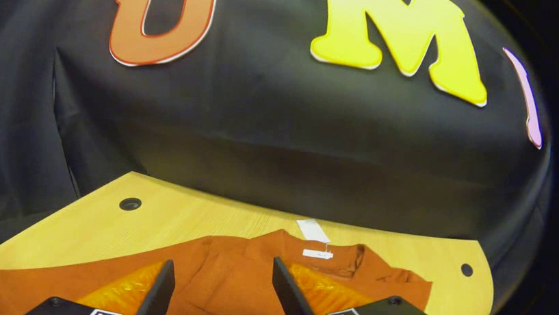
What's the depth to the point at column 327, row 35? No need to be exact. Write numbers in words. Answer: Three hundred forty-two millimetres
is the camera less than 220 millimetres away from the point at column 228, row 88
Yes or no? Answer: No
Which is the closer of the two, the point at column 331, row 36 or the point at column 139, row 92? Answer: The point at column 331, row 36
